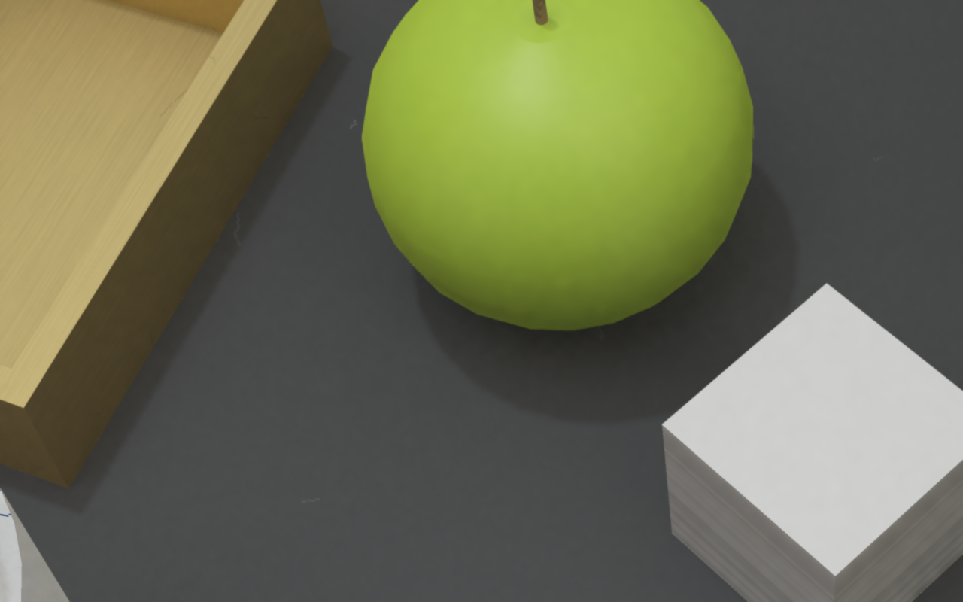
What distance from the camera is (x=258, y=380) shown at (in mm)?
477

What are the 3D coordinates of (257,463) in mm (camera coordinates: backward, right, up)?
(-466, -47, -34)

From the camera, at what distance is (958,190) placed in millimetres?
483

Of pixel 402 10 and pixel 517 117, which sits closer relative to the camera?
pixel 517 117

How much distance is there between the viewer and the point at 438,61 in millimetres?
430

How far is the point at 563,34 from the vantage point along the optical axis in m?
0.424

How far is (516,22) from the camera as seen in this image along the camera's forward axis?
42.7 centimetres

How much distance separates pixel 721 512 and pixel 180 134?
14.3 cm

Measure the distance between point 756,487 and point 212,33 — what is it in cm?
19.6

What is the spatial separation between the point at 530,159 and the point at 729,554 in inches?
3.32

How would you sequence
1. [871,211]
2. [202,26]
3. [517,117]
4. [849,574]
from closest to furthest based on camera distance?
[849,574] < [517,117] < [871,211] < [202,26]

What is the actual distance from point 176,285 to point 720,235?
0.121m

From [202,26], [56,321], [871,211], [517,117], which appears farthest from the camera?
[202,26]

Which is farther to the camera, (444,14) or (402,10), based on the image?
(402,10)

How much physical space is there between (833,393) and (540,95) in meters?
0.078

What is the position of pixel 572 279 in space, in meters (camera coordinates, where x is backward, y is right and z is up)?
(-0.431, 0.017, 0.004)

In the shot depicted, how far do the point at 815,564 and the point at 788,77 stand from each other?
148 mm

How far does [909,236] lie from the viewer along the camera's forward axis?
0.478 m

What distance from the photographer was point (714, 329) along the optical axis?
47.1 cm

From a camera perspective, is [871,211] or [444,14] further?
[871,211]

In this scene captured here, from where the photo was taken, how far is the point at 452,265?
43.7 centimetres

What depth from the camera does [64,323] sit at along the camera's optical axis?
0.450 metres

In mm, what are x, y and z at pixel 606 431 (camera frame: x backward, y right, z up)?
(-460, 26, -27)
